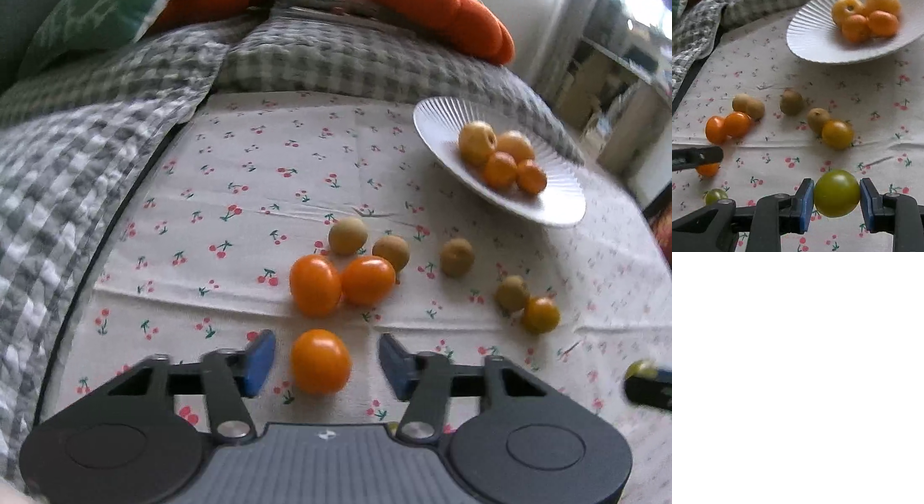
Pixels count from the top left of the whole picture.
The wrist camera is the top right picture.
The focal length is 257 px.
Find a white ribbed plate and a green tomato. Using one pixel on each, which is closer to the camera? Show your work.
White ribbed plate: pixel (811, 36), depth ≈ 34.9 cm
Green tomato: pixel (836, 193), depth ≈ 12.7 cm
Comparison: 12.7 < 34.9
Closer: green tomato
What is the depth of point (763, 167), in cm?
27.9
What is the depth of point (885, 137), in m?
0.250
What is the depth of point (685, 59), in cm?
43.6
